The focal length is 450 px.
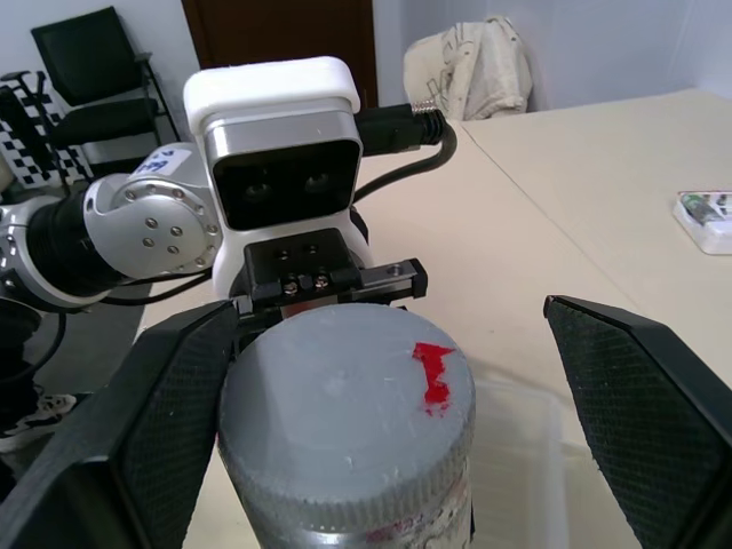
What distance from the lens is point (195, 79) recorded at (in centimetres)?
11.8

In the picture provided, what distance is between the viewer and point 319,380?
84mm

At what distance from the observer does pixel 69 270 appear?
23.9 cm

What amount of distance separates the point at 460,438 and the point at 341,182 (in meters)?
0.090

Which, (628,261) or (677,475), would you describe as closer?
(677,475)

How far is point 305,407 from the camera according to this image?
0.080 metres

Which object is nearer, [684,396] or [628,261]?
[684,396]

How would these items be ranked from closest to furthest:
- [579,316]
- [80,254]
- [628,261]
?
1. [579,316]
2. [80,254]
3. [628,261]

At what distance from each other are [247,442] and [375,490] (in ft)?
0.078

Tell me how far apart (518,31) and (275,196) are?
1210mm

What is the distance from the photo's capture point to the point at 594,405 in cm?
8.2

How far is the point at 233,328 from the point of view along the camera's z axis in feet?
0.292

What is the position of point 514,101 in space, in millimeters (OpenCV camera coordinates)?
(370, -407, 1067)

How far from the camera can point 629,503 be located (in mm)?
72

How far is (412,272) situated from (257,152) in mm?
66

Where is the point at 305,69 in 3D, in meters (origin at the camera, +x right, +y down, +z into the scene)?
(-0.014, -0.055, 0.122)

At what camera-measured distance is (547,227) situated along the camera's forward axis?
44.9 cm
